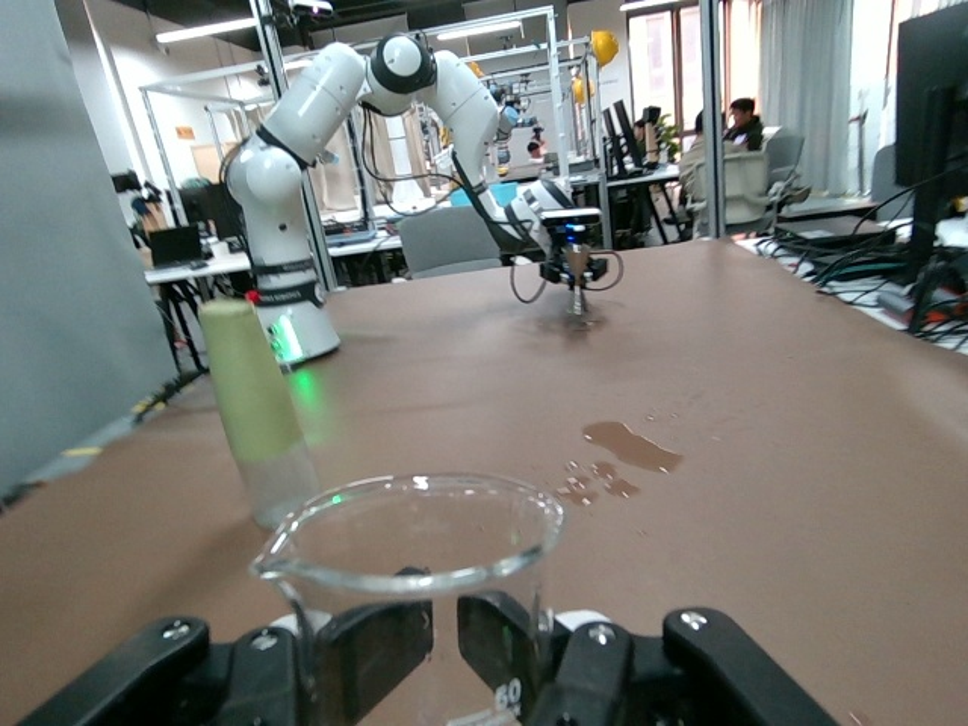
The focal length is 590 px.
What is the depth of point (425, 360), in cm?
105.0
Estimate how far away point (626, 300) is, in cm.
122.6
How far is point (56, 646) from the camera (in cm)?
49.1
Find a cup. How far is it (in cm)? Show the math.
Location: (459, 626)
Edges: (288, 599), (542, 599)
Apparent size = 542 - 288 = 254 px
Actual size ≈ 4.5 cm
Distance = focal length · actual size / apparent size = 590 · 4.5 / 254 = 10.5 cm
